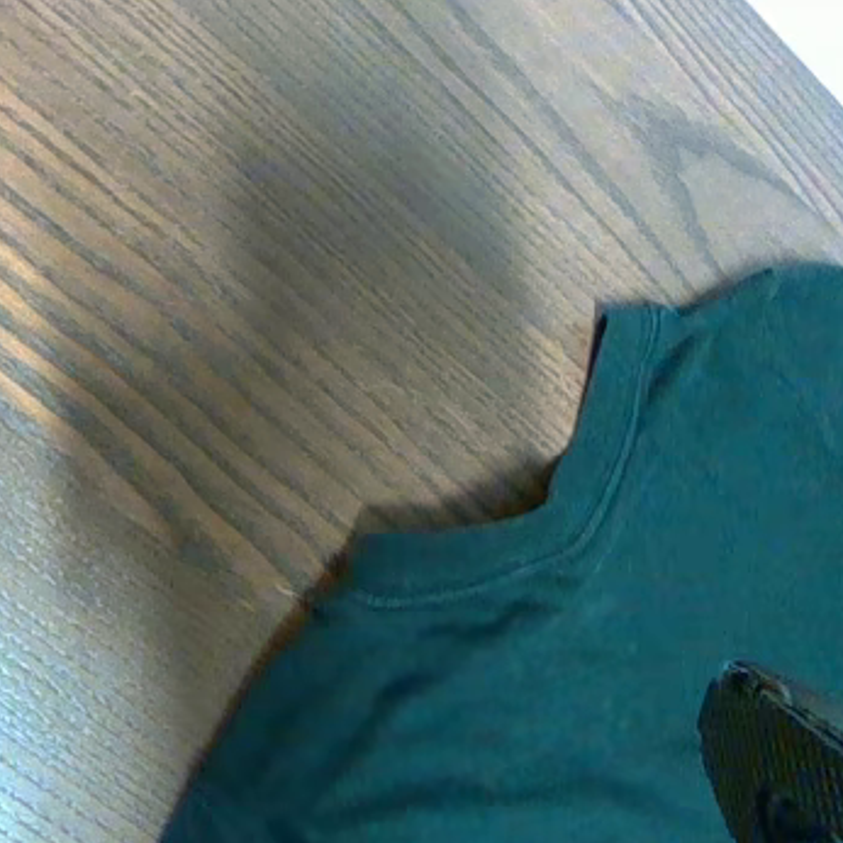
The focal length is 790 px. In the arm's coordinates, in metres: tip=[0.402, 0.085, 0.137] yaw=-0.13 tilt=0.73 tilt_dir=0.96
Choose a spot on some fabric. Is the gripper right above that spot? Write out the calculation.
Fabric: at (819, 422)
Going straight down, the gripper lands at: (139, 624)
Offset right in the picture ≈ 0.283 m
Offset up in the picture ≈ 0.079 m
Picture right, in the arm's axes = (cos(yaw), sin(yaw)) = (cos(-0.13), sin(-0.13)) = (0.992, -0.130)
Picture up, in the arm's axes = (-sin(yaw), cos(yaw)) = (0.130, 0.992)
Move = offset right × picture right + offset up × picture up = 0.283 × (0.992, -0.130) + 0.079 × (0.130, 0.992) = (0.291, 0.042) m
Goal = tip + move = (0.402, 0.085) + (0.291, 0.042) = (0.693, 0.127) m
Length of the move = √(0.291² + 0.042²) = 0.294 m
Lined up (within 0.02 m)? 0.294 ≥ 0.02, so no
